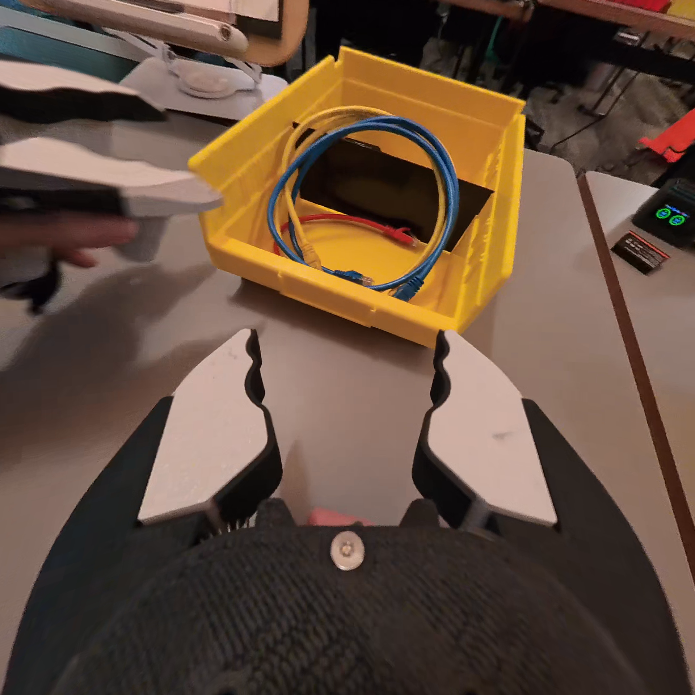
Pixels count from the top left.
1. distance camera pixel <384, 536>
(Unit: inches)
2.0 inches
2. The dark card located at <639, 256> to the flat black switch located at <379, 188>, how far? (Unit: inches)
13.4 inches
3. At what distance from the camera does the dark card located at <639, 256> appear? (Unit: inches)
14.3 inches
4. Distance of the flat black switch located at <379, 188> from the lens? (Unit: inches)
11.7 inches
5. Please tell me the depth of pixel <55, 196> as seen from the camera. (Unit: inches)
5.0 inches
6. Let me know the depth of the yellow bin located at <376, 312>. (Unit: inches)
8.5 inches
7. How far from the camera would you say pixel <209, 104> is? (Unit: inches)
16.6 inches
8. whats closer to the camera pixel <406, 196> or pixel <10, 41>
pixel <406, 196>
